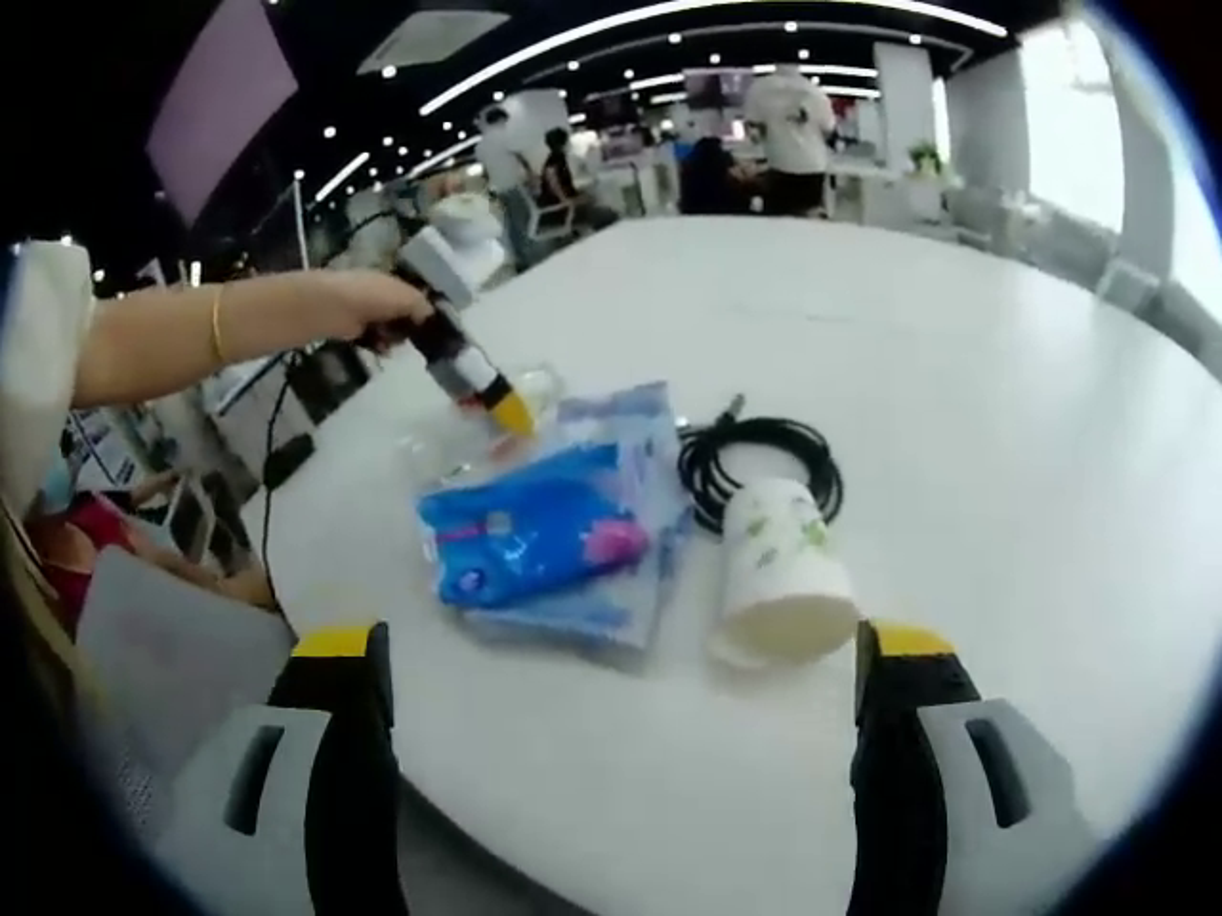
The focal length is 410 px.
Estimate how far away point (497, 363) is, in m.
0.488
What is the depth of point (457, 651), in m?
0.211
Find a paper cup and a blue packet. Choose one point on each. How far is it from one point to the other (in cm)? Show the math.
Paper cup: at (787, 609), depth ≈ 14.0 cm
Blue packet: at (524, 535), depth ≈ 23.1 cm
Offset in the image plane ≈ 12.3 cm
Depth offset = 23.1 − 14.0 = 9.1 cm
Distance = √(offset in the image plane² + depth offset²) = √(12.3² + 9.1²) = 15.3 cm
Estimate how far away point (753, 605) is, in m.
0.142
